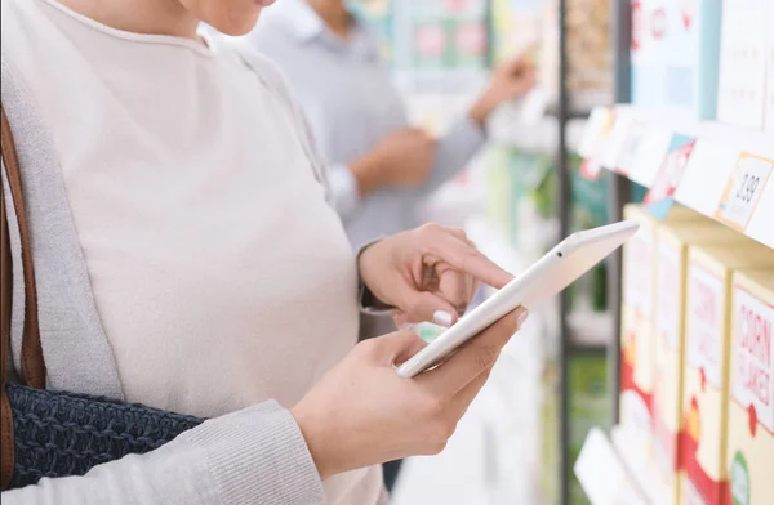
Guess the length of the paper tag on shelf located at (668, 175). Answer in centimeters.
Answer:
8.0
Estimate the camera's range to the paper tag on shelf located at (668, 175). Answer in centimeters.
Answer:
138.0
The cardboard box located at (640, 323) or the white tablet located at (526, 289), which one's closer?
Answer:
white tablet
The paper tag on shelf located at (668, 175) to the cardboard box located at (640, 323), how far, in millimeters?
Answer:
326
